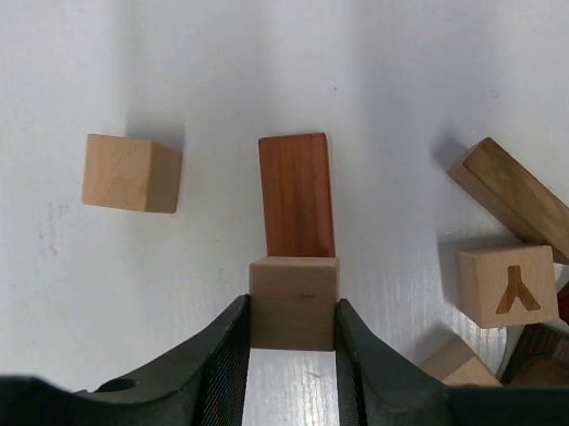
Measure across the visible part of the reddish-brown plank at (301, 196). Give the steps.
Actual size ≈ 3.0 cm
Edges: (263, 199), (330, 194)
Apparent size = √((330 - 263)² + (199 - 194)²) = 67 px
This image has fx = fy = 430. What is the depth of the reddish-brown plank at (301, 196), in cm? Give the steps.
Distance from the camera = focal length · actual size / apparent size = 430 · 3.0 / 67 = 19.3 cm
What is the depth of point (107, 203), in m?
0.18
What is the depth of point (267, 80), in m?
0.20
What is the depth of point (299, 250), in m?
0.19
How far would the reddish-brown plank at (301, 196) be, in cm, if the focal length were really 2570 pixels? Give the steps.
Distance from the camera = focal length · actual size / apparent size = 2570 · 3.0 / 67 = 115.1 cm
